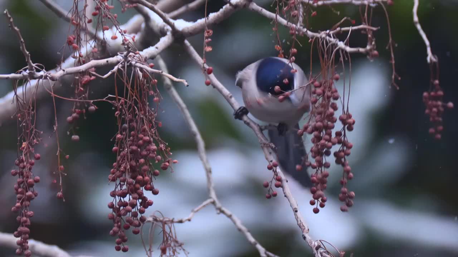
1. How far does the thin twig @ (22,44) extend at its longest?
0.086 m.
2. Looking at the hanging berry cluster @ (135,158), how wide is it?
0.078 m.
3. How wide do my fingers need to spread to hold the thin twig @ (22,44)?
0.006 m.
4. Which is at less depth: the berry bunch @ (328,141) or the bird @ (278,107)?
The berry bunch.
